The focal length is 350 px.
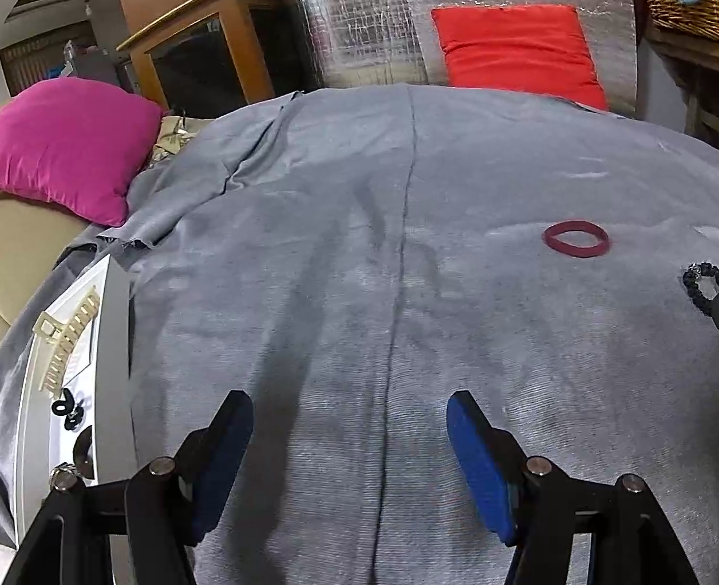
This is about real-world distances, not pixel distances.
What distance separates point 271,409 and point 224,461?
0.387 feet

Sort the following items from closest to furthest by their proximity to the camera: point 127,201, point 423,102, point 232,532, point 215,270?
point 232,532 → point 215,270 → point 127,201 → point 423,102

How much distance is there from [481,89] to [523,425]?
69.9 cm

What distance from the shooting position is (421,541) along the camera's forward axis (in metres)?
0.129

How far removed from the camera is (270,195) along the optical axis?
0.425 metres

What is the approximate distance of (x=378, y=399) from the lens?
0.188m

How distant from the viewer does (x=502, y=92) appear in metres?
0.609

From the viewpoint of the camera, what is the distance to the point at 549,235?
265mm

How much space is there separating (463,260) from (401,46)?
2.938ft

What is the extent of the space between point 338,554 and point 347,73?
1127 mm

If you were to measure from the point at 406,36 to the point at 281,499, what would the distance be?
1088mm

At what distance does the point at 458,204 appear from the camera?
339 mm

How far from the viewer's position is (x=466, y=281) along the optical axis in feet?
0.839

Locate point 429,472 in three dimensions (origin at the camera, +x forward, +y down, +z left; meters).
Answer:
(0.153, 0.087, -0.035)

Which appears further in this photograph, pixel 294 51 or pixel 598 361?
pixel 294 51

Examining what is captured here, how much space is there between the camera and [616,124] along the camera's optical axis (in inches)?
18.65

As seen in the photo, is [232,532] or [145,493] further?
[232,532]

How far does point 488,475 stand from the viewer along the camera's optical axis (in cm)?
7.6

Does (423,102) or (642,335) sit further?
(423,102)

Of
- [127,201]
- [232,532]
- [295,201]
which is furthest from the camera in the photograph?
[127,201]

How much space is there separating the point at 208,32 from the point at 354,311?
0.926m

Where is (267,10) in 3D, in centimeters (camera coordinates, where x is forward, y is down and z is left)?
(73.5, -80.7, 24.9)

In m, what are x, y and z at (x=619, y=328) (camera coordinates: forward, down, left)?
(0.183, 0.022, -0.170)
